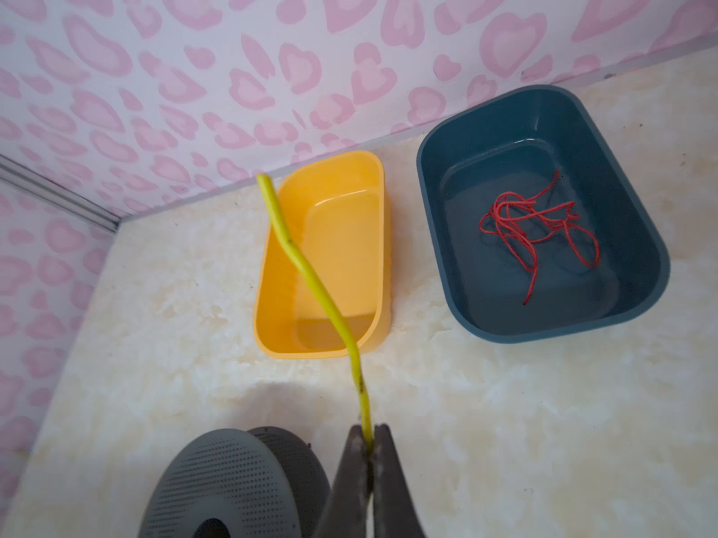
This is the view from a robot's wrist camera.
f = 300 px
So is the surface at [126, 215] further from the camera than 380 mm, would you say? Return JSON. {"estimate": true}
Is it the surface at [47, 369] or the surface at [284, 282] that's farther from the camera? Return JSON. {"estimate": "surface at [47, 369]"}
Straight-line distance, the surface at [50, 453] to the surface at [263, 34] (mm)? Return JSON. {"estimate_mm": 712}
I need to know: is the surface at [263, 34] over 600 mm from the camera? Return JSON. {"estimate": false}
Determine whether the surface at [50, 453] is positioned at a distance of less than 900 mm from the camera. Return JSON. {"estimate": true}
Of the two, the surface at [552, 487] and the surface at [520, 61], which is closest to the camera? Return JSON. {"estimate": "surface at [552, 487]"}
